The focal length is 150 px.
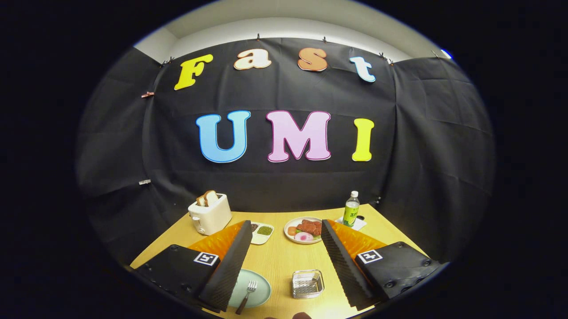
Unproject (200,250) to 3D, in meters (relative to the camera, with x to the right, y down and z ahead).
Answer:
(-0.064, 0.072, 0.074)

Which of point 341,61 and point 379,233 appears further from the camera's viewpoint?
point 341,61

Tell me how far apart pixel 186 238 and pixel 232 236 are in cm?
64.0

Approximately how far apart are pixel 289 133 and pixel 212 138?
43.6 centimetres

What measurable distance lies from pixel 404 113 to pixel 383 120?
20.9 centimetres

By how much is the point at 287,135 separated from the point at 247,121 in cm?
23.6

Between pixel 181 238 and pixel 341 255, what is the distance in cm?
72.5

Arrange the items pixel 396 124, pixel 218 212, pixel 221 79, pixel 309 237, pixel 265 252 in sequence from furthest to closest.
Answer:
pixel 396 124, pixel 221 79, pixel 218 212, pixel 309 237, pixel 265 252

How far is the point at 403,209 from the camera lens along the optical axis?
28.41 inches

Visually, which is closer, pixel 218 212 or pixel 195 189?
pixel 218 212

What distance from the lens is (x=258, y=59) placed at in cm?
65.6

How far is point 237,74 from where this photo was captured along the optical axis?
67.2 centimetres

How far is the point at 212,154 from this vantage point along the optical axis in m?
0.752

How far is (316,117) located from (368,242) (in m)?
0.780

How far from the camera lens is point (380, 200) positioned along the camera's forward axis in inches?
36.83

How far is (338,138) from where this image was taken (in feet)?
2.616

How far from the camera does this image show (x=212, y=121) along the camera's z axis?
0.716 m

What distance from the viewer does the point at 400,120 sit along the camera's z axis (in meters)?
0.760

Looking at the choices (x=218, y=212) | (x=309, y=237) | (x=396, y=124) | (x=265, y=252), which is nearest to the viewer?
(x=265, y=252)

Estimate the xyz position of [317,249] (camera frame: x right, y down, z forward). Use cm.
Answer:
(11.4, 36.9, 45.8)

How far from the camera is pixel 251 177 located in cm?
79.9

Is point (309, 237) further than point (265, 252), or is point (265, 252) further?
point (309, 237)

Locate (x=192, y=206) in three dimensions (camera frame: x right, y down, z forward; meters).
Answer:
(-0.427, 0.212, 0.525)
